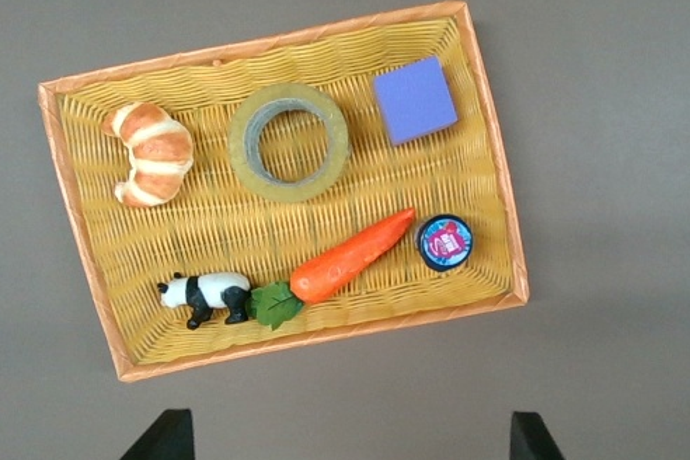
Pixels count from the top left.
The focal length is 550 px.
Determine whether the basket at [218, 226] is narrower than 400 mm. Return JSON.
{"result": true}
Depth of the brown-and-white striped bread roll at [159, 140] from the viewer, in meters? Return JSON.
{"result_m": 0.505}
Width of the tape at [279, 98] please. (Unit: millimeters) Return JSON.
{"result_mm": 111}
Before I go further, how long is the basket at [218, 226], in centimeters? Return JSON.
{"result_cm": 40.2}
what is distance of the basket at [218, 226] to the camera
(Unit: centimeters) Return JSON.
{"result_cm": 55.6}
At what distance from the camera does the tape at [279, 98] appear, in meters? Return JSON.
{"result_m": 0.503}
